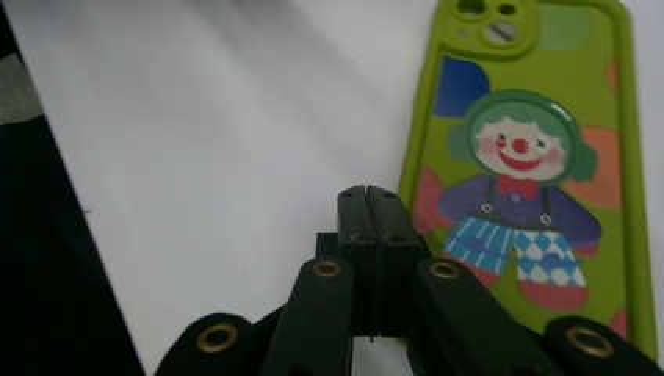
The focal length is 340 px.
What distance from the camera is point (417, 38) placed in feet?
0.513

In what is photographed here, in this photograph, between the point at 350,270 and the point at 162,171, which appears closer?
the point at 350,270

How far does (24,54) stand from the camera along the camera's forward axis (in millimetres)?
190

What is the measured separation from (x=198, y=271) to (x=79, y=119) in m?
0.105

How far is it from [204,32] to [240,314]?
0.142 meters

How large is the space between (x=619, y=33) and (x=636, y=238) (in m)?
0.083

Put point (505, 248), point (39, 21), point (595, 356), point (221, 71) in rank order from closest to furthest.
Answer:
point (595, 356)
point (505, 248)
point (221, 71)
point (39, 21)

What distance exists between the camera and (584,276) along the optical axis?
100mm

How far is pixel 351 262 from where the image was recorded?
7.4 centimetres

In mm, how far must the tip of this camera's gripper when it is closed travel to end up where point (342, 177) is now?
25

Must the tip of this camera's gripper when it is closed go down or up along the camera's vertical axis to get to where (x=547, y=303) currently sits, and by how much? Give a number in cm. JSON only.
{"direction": "down", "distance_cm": 2.7}

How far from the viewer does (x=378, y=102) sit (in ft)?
0.478

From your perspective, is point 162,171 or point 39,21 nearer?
point 162,171

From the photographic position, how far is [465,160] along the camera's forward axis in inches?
4.67

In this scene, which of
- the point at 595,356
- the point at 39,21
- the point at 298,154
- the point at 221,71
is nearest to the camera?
the point at 595,356

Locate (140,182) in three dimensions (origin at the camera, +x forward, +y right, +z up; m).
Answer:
(0.147, -0.083, 0.002)

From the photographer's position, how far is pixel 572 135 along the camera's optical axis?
0.117m

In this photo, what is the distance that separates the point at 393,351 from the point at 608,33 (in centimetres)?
14.4

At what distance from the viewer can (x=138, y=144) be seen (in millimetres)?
155

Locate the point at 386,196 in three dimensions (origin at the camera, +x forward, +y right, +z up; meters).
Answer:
(0.099, 0.016, -0.003)

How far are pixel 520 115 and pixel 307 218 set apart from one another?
0.087 meters

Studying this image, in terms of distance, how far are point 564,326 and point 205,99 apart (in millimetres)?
156

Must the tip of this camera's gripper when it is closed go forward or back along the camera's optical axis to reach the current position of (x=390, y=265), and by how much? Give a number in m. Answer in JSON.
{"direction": "back", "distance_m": 0.039}

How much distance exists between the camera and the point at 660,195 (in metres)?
0.116

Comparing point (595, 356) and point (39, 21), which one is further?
point (39, 21)

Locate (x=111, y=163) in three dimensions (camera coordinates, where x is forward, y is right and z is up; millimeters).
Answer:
(153, -99, 11)

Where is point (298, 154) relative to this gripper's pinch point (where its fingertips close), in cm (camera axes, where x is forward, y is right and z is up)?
(2.9, -2.3, 2.0)
